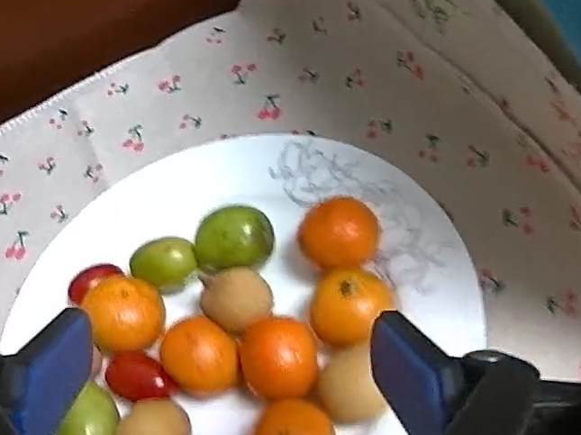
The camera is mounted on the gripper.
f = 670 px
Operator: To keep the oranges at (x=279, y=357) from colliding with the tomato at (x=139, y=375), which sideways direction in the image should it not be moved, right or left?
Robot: left
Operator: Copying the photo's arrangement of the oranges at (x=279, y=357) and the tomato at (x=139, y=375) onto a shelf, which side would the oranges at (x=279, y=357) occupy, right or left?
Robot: right
